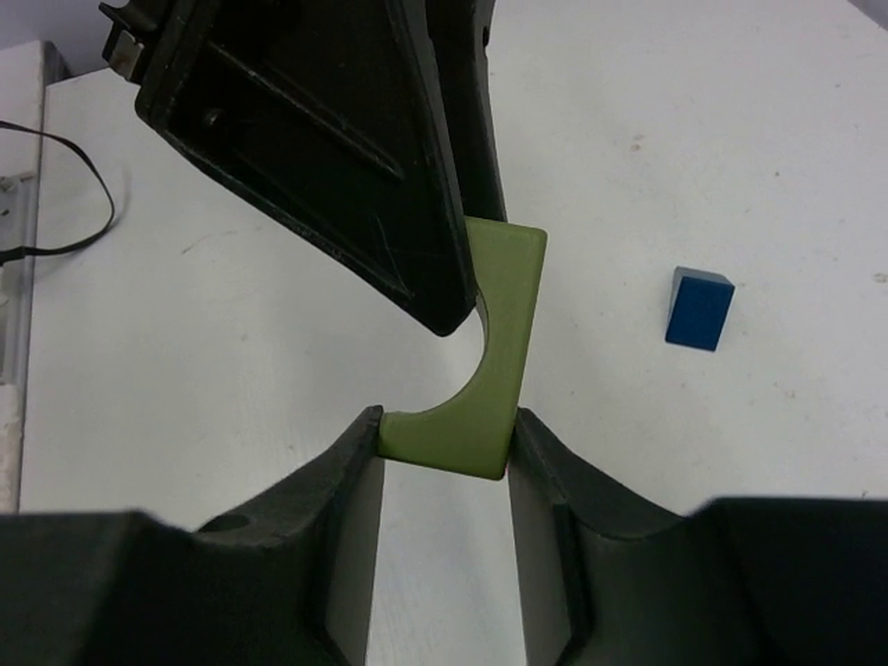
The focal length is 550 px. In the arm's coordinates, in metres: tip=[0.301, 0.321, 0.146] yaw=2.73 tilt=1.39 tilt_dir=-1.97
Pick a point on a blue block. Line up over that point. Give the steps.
Blue block: at (698, 308)
Spot straight below the gripper: (477, 523)
Offset right in the image ≈ 0.134 m
Offset up in the image ≈ 0.118 m
Image right, in the arm's axes = (cos(yaw), sin(yaw)) = (cos(2.73), sin(2.73)) = (-0.916, 0.400)
Image up, in the arm's axes = (-sin(yaw), cos(yaw)) = (-0.400, -0.916)
Move = offset right × image right + offset up × image up = 0.134 × (-0.916, 0.400) + 0.118 × (-0.400, -0.916) = (-0.170, -0.054) m
Target = tip + move = (0.301, 0.321) + (-0.170, -0.054) = (0.131, 0.267) m
Distance to move = √((-0.170)² + (-0.054)²) = 0.178 m
Lined up before the move (within 0.02 m)? 0.178 ≥ 0.02, so no
